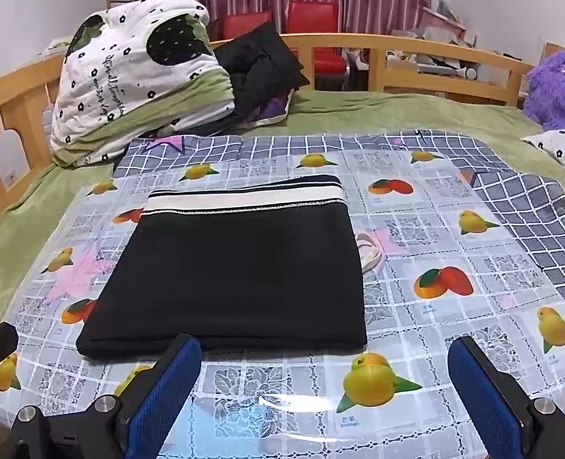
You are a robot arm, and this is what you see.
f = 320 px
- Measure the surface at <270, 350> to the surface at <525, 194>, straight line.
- The surface at <270, 350> and the surface at <525, 194> are 551 mm apart.
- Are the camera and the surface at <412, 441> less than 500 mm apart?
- yes
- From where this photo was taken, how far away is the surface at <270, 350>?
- The distance from the camera to the surface at <270, 350> comes out to 317 mm.
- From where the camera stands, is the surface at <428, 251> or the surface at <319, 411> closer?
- Comparing the surface at <428, 251> with the surface at <319, 411>, the nearer to the camera is the surface at <319, 411>.
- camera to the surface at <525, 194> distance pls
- The picture puts the surface at <525, 194> at a depth of 482 mm.
